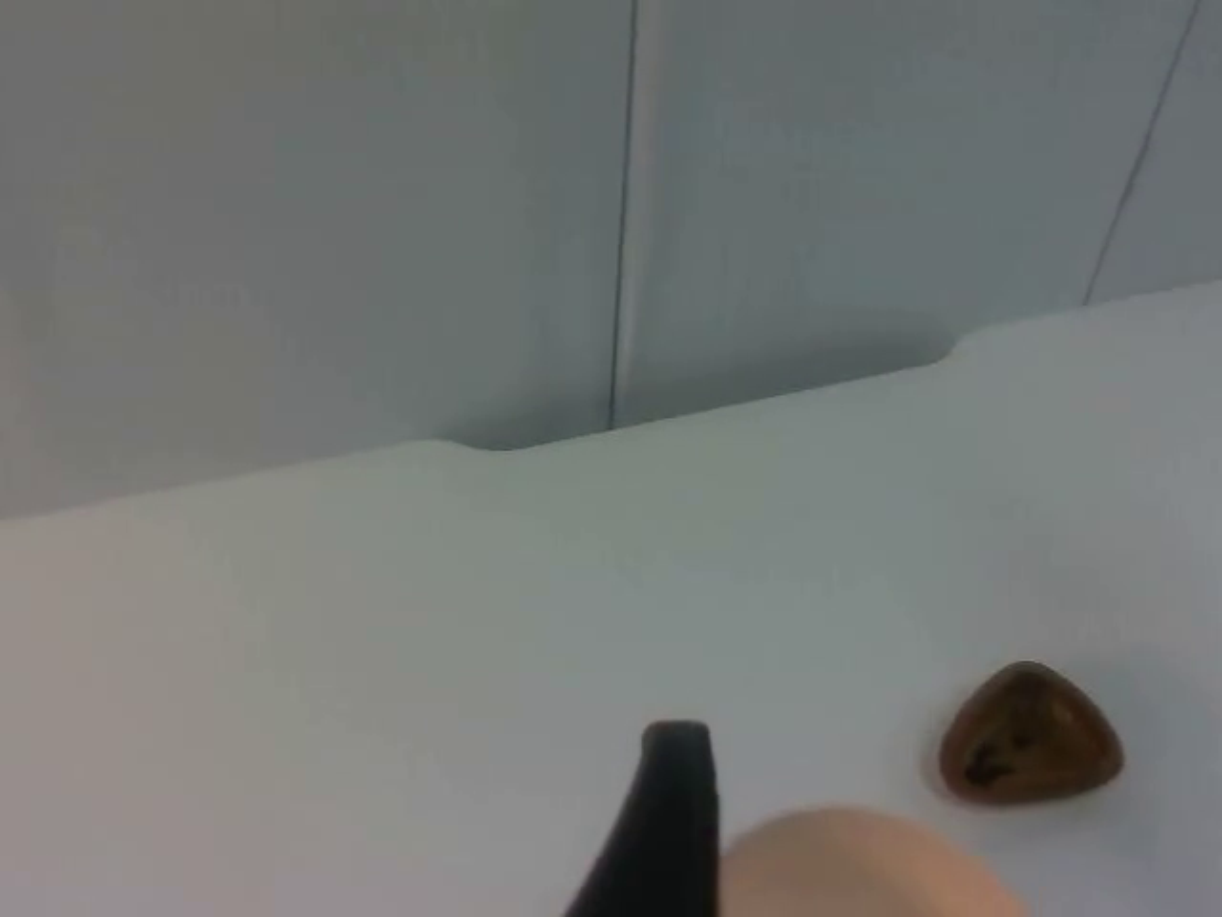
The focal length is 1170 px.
For my lab report, what is the width of the cup (mm)?
approximately 84 millimeters
For the cup and the bowl, whose distance to the camera is larger?
the cup
What distance is there between the bowl seen at (858, 872) and the cup seen at (1032, 734) (mm)?
approximately 146 millimeters
